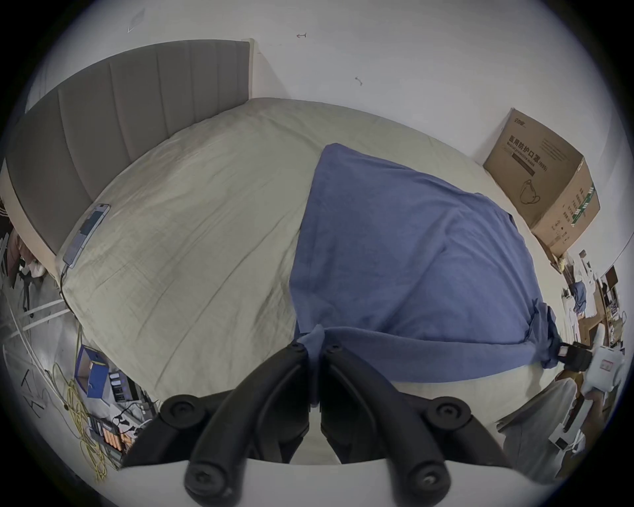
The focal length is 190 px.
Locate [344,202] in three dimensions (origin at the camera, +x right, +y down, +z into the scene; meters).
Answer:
(0.041, -0.079, 0.277)

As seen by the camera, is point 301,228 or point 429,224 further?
point 429,224

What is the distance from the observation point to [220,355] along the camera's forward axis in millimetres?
138

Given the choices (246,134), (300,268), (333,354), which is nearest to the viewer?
(333,354)

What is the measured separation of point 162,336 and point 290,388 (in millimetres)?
159

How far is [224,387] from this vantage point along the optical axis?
0.122m

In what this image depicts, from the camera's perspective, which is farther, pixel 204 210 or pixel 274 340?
pixel 204 210

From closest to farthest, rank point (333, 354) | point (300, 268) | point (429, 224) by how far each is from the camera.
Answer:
1. point (333, 354)
2. point (300, 268)
3. point (429, 224)

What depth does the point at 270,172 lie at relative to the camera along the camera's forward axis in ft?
0.992

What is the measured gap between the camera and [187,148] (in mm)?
348

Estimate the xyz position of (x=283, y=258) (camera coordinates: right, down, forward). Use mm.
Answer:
(-37, 5, 207)

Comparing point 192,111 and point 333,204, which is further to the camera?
point 192,111

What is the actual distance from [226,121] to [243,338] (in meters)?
0.657

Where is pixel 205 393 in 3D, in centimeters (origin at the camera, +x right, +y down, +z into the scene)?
(-9.8, 12.2, 11.5)

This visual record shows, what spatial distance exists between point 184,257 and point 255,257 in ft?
0.294

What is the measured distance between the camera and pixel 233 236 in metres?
0.215

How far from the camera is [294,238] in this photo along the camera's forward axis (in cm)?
22.6

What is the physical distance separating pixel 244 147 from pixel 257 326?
380mm

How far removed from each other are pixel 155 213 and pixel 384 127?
82.4cm

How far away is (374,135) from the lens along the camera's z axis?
526 millimetres

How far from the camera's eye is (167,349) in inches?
5.02

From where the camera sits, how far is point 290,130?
1.438ft

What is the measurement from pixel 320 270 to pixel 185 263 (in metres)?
0.158
